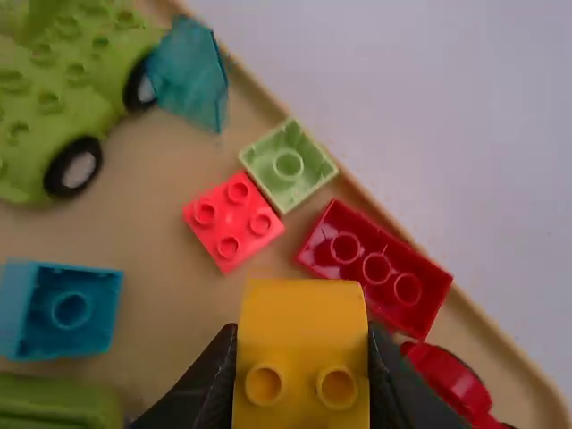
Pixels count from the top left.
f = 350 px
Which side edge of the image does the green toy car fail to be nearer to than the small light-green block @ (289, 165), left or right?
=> Right.
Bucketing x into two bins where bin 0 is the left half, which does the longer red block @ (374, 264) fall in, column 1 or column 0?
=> Column 1.
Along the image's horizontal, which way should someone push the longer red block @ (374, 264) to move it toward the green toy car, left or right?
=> Left.
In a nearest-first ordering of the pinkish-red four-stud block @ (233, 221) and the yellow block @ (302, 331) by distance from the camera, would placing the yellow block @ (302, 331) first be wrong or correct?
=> Correct.
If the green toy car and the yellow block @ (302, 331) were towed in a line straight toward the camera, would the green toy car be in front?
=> No.
